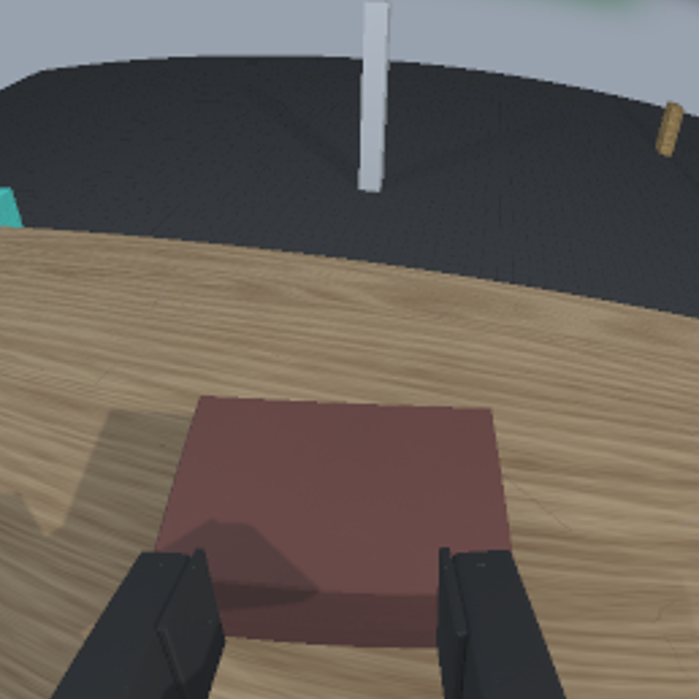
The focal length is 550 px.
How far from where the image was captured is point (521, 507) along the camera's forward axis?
0.17 meters

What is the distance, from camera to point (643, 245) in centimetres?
188.1

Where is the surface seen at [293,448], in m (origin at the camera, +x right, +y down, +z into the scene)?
(-0.014, 0.025, 0.139)

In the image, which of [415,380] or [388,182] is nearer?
[415,380]

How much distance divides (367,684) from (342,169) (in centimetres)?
232.7

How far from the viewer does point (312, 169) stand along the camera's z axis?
2.29 metres

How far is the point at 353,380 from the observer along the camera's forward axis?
217 mm

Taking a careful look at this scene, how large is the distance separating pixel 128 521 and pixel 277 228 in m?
1.80

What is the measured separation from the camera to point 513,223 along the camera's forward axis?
1.95 metres

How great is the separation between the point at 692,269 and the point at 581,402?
199.5 centimetres

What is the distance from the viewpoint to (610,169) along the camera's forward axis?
245.2 cm

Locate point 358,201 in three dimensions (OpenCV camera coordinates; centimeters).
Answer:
(3.4, -56.7, 204.9)

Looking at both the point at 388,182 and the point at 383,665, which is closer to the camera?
the point at 383,665

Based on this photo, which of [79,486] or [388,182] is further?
[388,182]

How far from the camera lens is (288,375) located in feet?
0.72

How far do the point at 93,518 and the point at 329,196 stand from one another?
2.03m

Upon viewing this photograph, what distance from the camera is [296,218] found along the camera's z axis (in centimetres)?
194.8

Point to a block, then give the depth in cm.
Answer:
(334, 513), 12.4 cm
